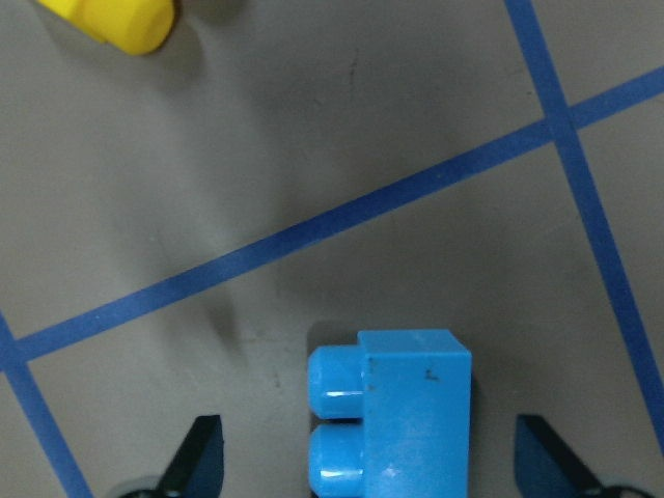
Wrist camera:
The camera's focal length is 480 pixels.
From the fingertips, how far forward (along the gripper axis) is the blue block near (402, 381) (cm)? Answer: Something like 1 centimetre.
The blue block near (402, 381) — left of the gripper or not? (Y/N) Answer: N
